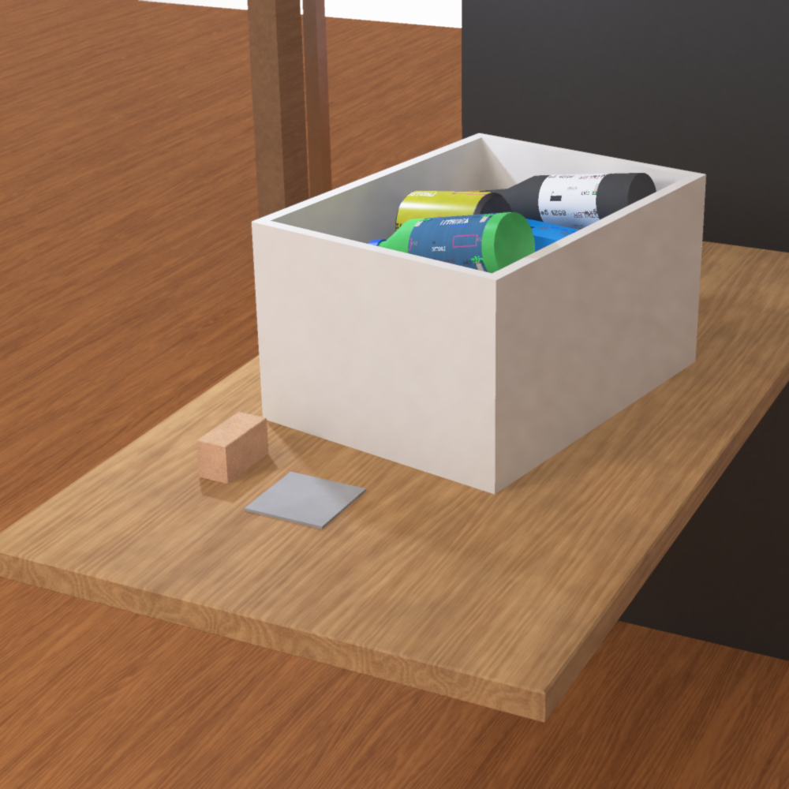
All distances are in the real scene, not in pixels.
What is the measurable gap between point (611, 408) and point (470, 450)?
22.1 centimetres

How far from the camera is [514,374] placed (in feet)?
5.29

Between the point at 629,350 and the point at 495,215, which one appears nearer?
the point at 495,215

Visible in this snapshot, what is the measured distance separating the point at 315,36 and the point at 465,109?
6.426 feet

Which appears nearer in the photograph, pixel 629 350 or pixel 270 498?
pixel 270 498

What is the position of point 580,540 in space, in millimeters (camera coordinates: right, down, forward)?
(170, 133, 1551)

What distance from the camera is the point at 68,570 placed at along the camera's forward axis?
4.995ft

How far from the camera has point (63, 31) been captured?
21.717 ft

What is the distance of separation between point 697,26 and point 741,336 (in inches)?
17.95

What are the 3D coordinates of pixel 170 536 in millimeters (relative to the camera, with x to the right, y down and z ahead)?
(-208, 132, 1573)

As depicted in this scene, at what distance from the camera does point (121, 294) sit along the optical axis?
393.7cm

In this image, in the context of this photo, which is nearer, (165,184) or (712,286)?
(712,286)

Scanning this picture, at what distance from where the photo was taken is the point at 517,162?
77.39 inches

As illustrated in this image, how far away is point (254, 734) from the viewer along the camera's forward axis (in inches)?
92.36

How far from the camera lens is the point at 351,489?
1645 mm

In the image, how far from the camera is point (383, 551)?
153.9 centimetres

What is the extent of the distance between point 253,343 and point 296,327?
1.93m
